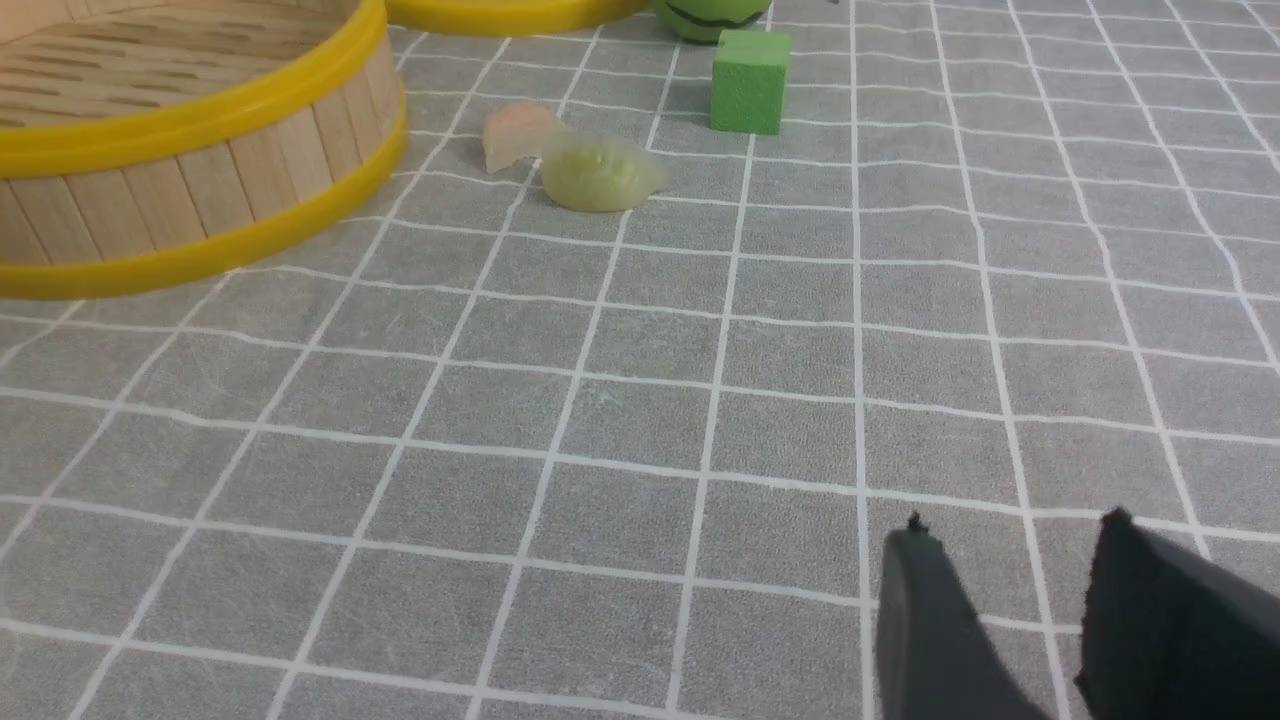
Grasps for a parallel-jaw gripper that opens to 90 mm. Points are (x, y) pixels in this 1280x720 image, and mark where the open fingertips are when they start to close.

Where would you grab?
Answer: [[536, 205], [638, 137]]

